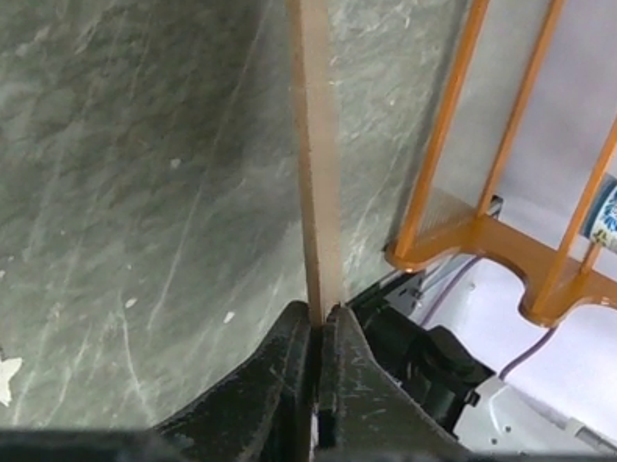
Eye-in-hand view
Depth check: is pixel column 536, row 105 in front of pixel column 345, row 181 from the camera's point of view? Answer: No
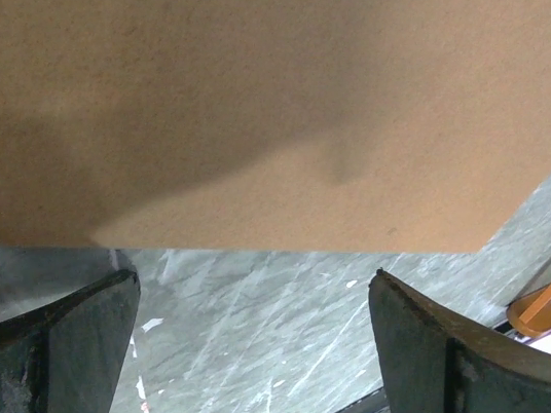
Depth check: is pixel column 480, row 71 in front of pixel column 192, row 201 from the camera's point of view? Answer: No
